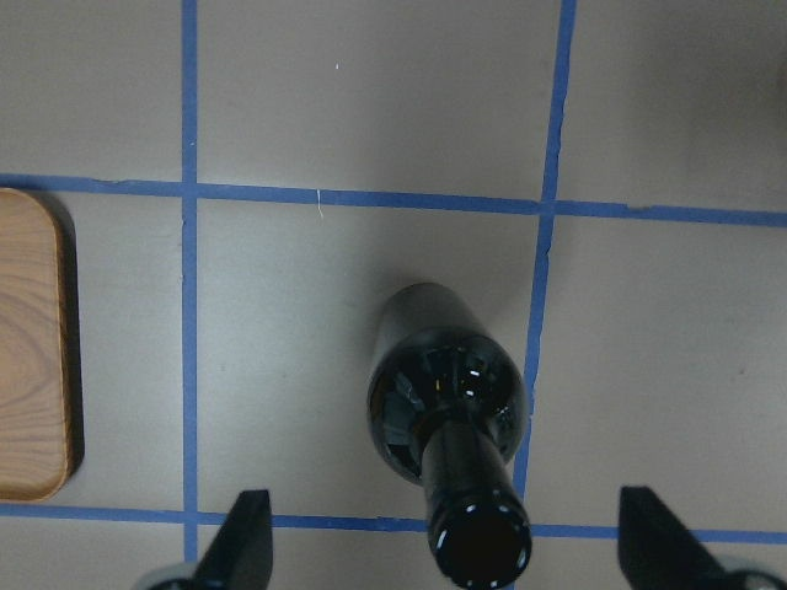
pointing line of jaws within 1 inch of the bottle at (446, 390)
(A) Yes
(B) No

(A)

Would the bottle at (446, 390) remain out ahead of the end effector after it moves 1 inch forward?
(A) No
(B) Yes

(B)

